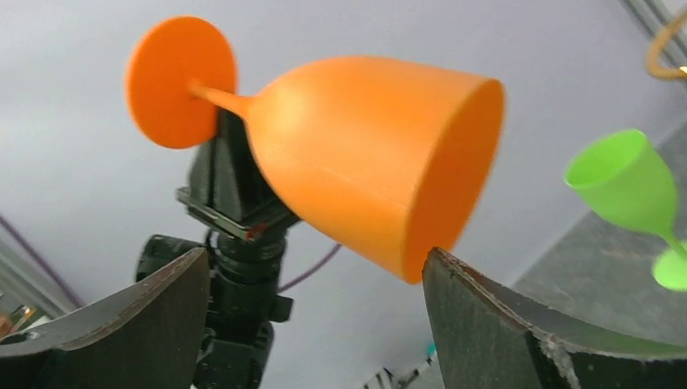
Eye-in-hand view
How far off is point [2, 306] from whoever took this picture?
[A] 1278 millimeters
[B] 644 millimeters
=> B
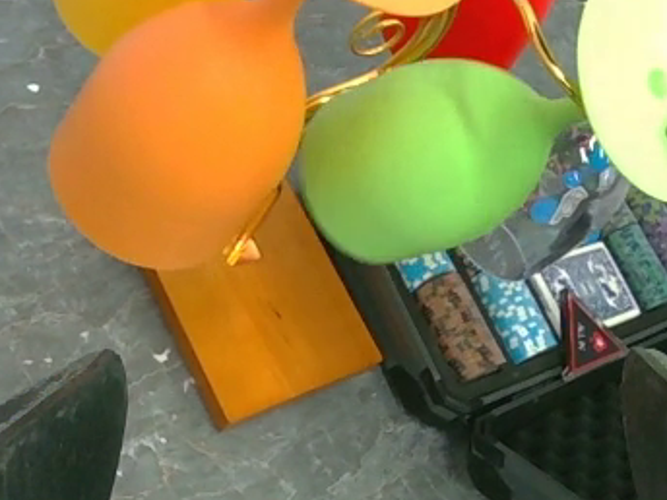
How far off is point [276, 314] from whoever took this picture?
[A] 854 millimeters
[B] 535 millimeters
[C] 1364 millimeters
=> B
